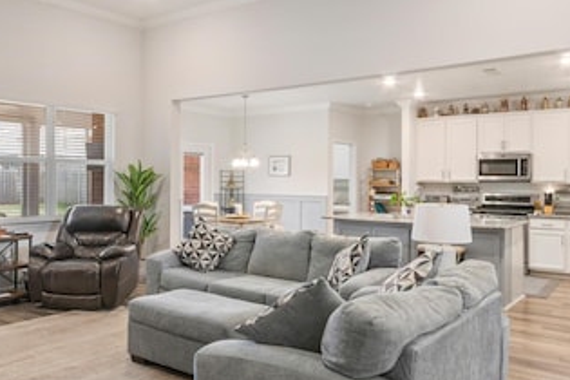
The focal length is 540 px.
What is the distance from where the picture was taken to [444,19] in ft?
15.2

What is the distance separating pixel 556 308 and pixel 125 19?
5.92 meters

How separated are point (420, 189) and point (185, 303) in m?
6.90

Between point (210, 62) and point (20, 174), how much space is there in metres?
2.46

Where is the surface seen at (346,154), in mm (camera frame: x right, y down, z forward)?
(1229, -722, 11164)

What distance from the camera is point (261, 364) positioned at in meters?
2.14

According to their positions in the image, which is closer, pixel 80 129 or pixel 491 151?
pixel 80 129

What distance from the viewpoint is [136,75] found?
691 centimetres

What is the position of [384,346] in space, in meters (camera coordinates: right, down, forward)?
(0.34, 0.54, 1.90)

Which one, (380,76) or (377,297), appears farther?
(380,76)

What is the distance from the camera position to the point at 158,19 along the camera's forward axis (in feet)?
22.0

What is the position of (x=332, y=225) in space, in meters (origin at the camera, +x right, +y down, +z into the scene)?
(0.73, 0.56, 8.78)

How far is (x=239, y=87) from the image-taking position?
19.5 ft

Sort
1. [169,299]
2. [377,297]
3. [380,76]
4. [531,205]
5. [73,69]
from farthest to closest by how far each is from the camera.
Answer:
1. [531,205]
2. [73,69]
3. [380,76]
4. [169,299]
5. [377,297]

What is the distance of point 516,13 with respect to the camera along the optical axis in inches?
168

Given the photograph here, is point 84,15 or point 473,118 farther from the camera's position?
point 473,118

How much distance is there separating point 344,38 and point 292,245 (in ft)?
6.65

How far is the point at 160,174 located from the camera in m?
6.78

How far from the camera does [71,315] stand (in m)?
5.04

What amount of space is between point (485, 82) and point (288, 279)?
195 inches

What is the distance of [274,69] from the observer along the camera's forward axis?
18.7 ft

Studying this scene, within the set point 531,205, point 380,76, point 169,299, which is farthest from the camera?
point 531,205

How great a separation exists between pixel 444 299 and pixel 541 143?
22.9 feet
